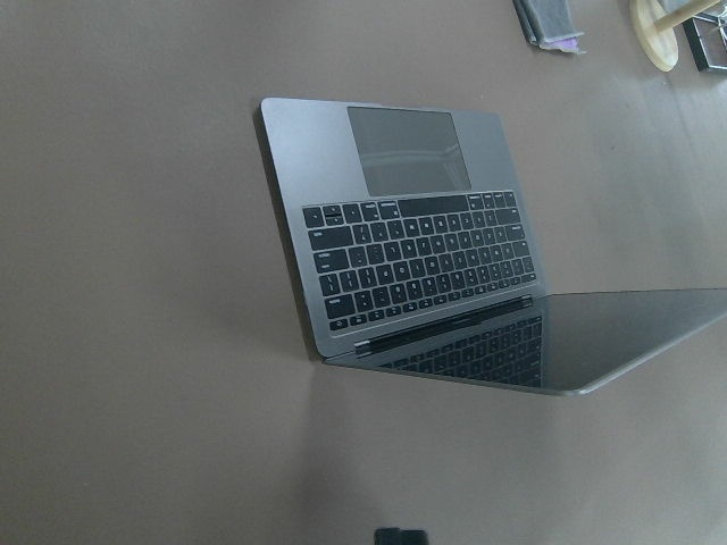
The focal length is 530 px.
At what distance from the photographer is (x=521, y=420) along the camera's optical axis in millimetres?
525

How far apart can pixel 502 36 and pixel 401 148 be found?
0.277 metres

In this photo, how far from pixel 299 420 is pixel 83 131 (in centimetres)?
24.4

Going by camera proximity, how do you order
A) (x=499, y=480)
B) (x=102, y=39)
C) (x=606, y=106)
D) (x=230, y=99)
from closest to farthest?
1. (x=102, y=39)
2. (x=230, y=99)
3. (x=499, y=480)
4. (x=606, y=106)

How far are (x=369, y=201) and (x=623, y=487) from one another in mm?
447

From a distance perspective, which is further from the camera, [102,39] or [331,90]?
[331,90]

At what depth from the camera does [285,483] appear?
369 mm

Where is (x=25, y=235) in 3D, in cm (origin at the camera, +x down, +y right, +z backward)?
(-2.3, -19.8, -30.9)

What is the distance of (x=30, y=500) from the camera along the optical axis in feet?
0.928

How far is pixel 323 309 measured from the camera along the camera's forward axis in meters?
0.407

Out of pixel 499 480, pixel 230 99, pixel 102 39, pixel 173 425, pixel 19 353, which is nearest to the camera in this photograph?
pixel 19 353

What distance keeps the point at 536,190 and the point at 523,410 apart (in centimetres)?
26.0

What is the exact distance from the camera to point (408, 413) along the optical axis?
0.444 m

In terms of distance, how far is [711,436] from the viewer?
0.757 meters

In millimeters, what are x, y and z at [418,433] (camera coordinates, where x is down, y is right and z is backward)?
(133, 46, -446)

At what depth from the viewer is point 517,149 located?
0.621 m

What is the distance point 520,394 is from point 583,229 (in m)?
0.254

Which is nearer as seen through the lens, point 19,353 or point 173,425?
point 19,353

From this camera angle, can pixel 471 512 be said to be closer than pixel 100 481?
No

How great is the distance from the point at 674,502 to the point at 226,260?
0.637 metres

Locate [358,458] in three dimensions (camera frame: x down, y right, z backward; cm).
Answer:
(14.1, -0.4, -40.7)

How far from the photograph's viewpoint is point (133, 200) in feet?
1.147

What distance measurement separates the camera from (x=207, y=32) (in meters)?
0.410
